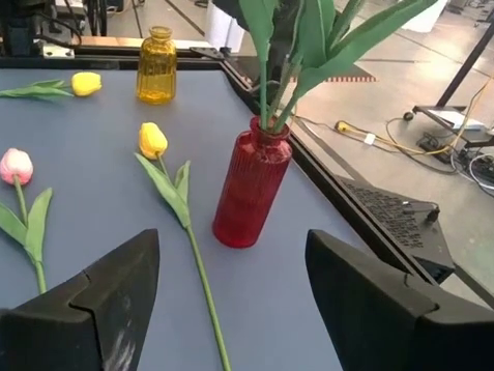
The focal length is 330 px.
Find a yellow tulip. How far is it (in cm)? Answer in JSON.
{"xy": [153, 143], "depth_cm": 42.1}
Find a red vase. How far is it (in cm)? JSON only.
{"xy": [262, 149], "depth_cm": 28.9}
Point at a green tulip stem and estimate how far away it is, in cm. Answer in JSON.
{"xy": [191, 233], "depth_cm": 35.3}
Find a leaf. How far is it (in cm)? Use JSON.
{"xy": [163, 184], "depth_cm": 37.8}
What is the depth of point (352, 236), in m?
0.40
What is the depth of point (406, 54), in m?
4.17
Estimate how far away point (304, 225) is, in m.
0.40
